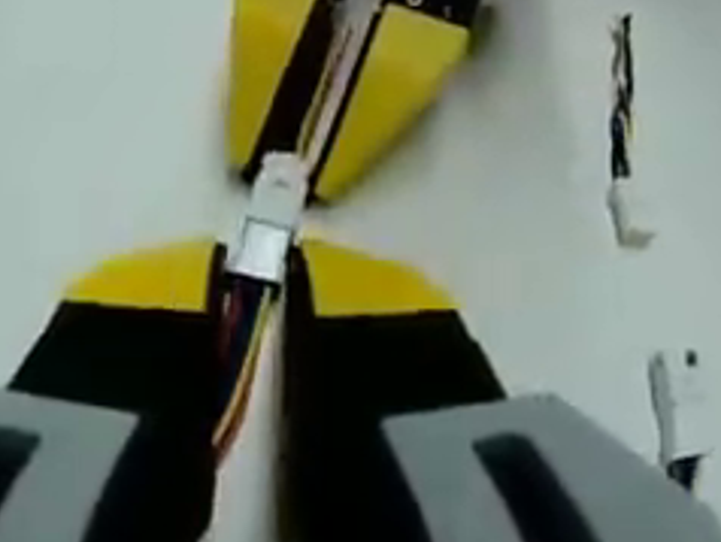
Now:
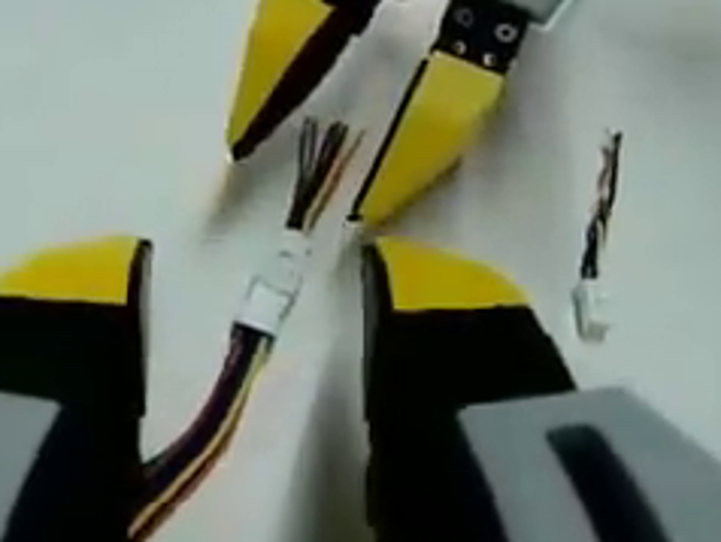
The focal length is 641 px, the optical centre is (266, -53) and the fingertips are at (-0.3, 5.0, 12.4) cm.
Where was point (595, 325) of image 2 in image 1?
[635, 231]
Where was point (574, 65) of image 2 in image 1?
out of view
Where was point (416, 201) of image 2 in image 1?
[387, 153]
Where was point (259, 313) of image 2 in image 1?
[255, 257]
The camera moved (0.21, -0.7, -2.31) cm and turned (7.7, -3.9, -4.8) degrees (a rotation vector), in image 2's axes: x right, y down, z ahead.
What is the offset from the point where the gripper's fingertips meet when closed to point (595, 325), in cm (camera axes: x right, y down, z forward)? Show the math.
Match in image 1: (635, 231)
Lens distortion: too large to triangulate
Depth ≈ 13.3 cm
Right of the camera ≈ 8.8 cm
Down from the camera ≈ 10.1 cm
Offset = (right, down, depth) − fingertips = (8.8, 10.1, 13.3) − (-0.3, 5.0, 12.4) = (9.1, 5.1, 0.9) cm
Would closing now pinch that exact spot? no
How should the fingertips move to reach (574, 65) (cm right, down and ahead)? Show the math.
Match in image 1: out of view, so can't triangulate
Depth ≈ 26.5 cm
Right of the camera ≈ 14.1 cm
Down from the camera ≈ 5.3 cm
Offset = (right, down, depth) − fingertips = (14.1, 5.3, 26.5) − (-0.3, 5.0, 12.4) = (14.4, 0.3, 14.1) cm
Would closing now pinch that exact spot? no
